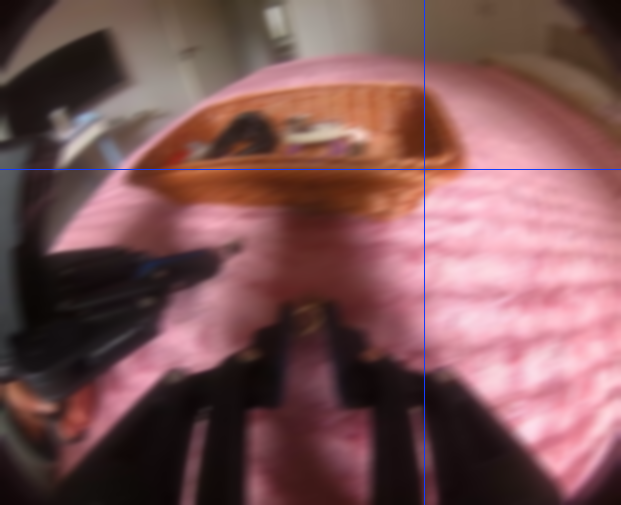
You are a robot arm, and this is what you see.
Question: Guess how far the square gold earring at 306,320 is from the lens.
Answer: 12.5cm or so.

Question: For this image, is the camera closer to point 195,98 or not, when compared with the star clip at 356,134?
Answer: No.

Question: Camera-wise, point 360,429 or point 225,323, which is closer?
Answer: It's point 360,429.

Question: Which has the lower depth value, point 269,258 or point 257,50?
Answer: Point 269,258 is closer to the camera.

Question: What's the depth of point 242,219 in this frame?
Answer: Point 242,219 sits about 18.8cm away.

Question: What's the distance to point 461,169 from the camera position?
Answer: About 9.9cm.

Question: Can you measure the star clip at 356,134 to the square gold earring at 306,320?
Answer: roughly 17.4cm

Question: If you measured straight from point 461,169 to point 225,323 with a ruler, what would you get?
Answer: Approximately 15.5cm.

